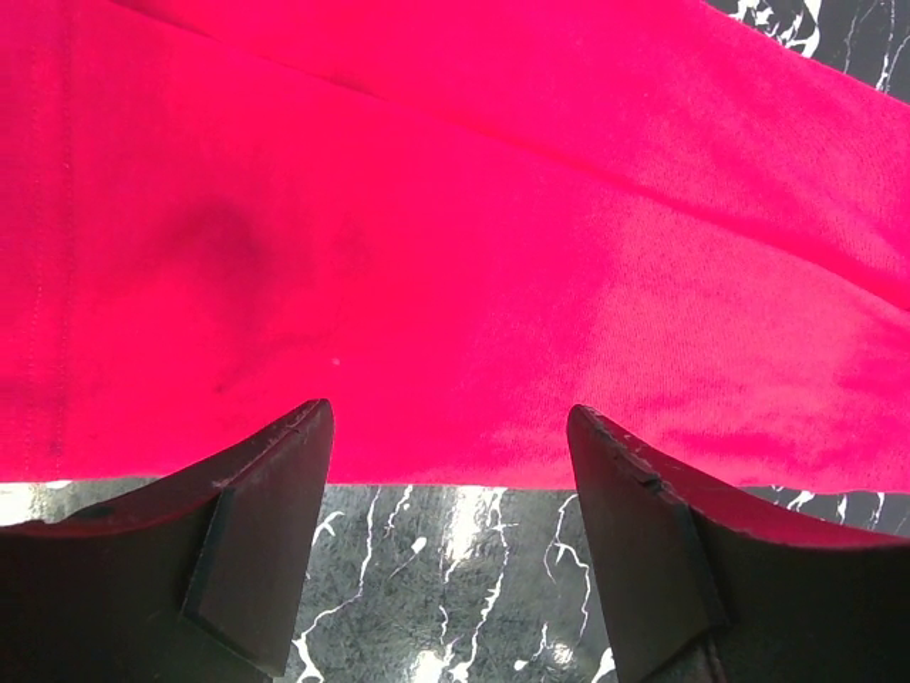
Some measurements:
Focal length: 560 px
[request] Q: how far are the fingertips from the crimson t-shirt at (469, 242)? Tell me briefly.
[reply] My estimate: 2.7 in.
